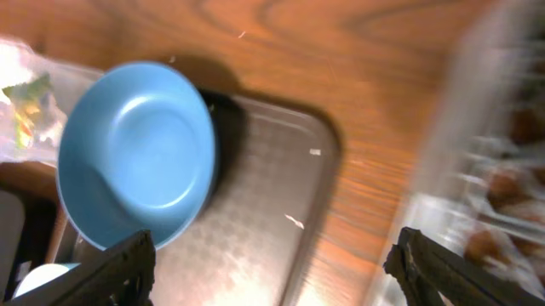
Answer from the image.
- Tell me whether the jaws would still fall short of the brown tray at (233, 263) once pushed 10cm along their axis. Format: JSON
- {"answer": true}
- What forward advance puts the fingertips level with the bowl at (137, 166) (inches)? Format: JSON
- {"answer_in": 8.9}
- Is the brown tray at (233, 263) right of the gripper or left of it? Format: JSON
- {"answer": "left"}
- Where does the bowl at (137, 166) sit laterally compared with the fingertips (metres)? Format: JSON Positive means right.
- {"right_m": -0.164}
